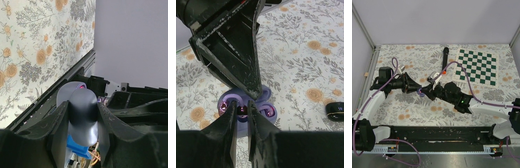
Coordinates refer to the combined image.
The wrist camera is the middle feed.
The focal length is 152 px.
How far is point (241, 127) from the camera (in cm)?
16.3
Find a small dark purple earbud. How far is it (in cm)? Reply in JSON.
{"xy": [242, 111], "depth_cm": 14.3}
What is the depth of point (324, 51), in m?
0.454
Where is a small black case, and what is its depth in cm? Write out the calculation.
Position in the image: (339, 111)
Opposite edges: (339, 101), (339, 121)
Apparent size = 121 - 101 = 20 px
Real size: about 4.4 cm
Distance = focal length * real size / apparent size = 152 * 4.4 / 20 = 33.4 cm
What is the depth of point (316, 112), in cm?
35.6
